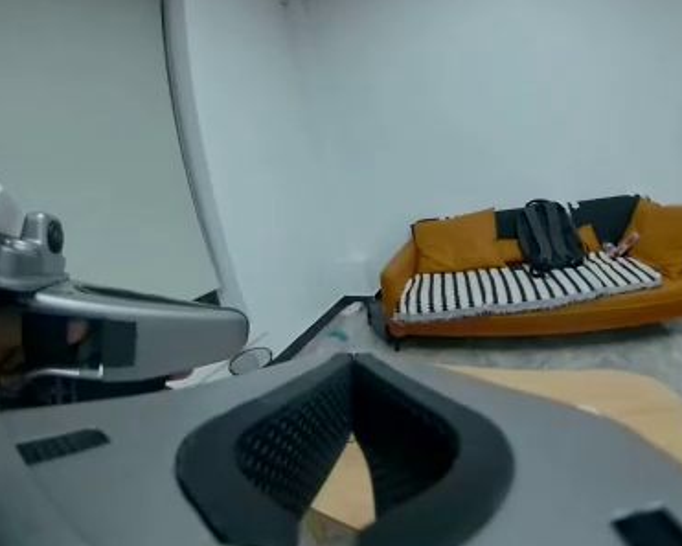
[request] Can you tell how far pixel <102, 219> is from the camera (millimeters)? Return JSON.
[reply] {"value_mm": 971}
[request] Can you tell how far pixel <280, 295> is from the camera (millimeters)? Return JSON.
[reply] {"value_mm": 1703}
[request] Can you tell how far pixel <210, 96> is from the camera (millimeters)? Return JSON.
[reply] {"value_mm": 1197}
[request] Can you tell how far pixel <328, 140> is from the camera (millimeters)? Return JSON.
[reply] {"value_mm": 1911}
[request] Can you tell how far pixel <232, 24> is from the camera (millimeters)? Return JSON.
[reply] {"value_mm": 1221}
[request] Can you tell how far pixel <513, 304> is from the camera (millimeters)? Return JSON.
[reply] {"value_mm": 1115}
